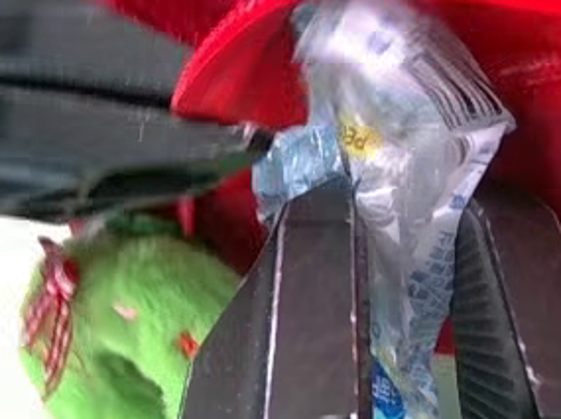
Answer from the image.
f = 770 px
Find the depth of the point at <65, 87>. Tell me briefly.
Relative to the camera, the point at <65, 87> sits at a depth of 101 mm.
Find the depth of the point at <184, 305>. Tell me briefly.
Relative to the camera, the point at <184, 305> sits at a depth of 130 mm.
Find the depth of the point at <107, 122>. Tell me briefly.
Relative to the camera, the point at <107, 122> sits at a depth of 95 mm.
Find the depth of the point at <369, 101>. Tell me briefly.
Relative to the camera, the point at <369, 101> sits at a depth of 80 mm.
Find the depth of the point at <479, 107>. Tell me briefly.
Relative to the camera, the point at <479, 107> sits at a depth of 74 mm.
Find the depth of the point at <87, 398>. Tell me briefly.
Relative to the camera, the point at <87, 398> sits at a depth of 146 mm.
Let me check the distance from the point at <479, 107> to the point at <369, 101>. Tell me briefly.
Taking depth into account, the point at <479, 107> and the point at <369, 101> are 12 mm apart.
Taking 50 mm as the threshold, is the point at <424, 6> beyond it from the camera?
yes
